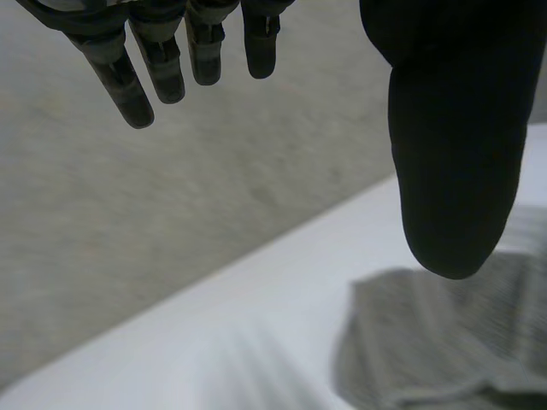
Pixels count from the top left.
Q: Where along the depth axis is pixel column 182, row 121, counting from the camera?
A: 63.3 centimetres.
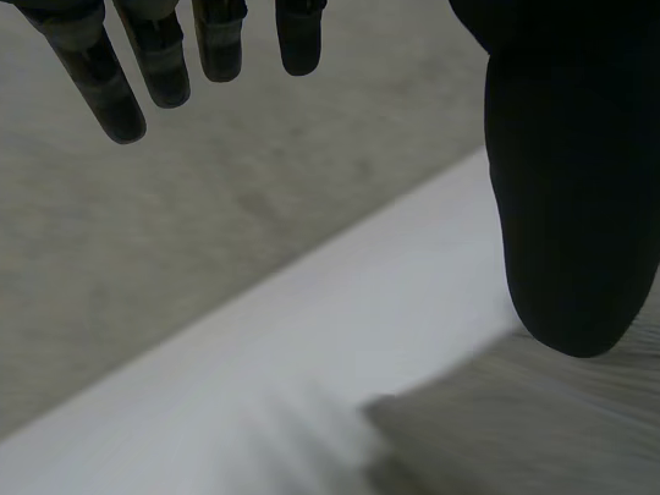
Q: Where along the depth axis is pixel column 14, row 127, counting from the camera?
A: 54.8 centimetres.
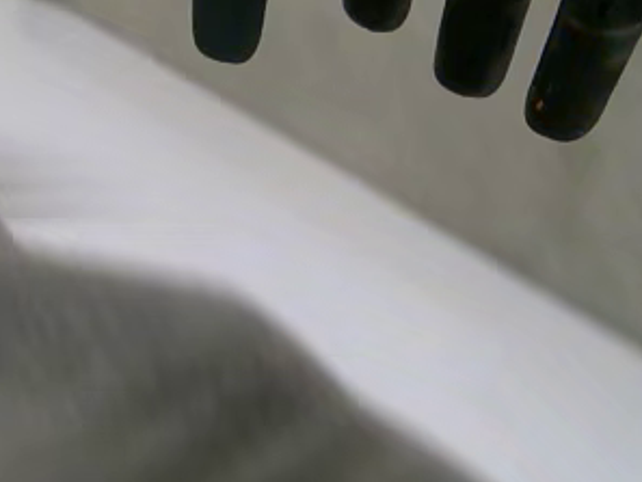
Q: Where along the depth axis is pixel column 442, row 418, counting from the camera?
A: 42.7 centimetres.
